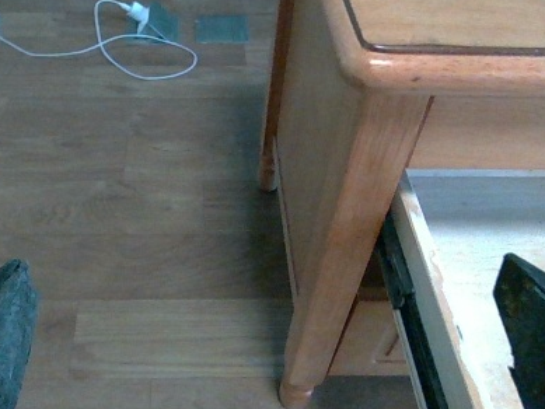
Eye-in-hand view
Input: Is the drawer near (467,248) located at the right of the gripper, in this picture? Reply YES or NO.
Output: YES
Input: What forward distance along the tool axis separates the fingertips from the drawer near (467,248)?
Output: about 0.272 metres
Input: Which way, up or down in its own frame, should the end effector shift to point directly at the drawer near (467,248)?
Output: down
